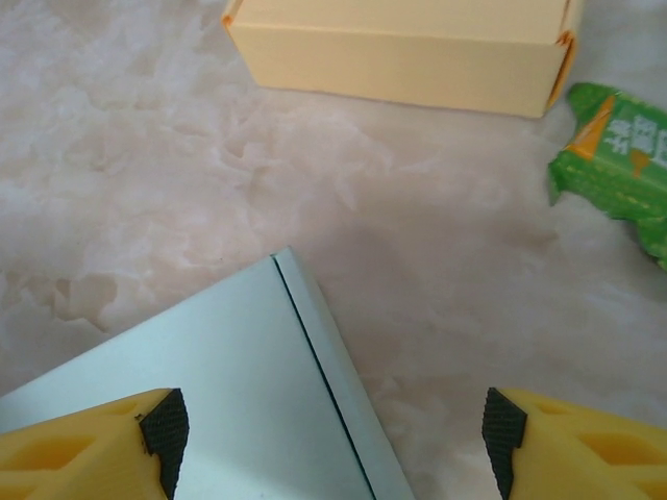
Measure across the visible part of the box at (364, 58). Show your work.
Actual size ≈ 14.8 cm
Opposite edges: (244, 58), (573, 58)
Apparent size = 573 - 244 = 329 px
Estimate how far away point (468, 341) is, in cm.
16.1
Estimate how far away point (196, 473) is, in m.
0.13
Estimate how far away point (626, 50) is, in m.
0.18
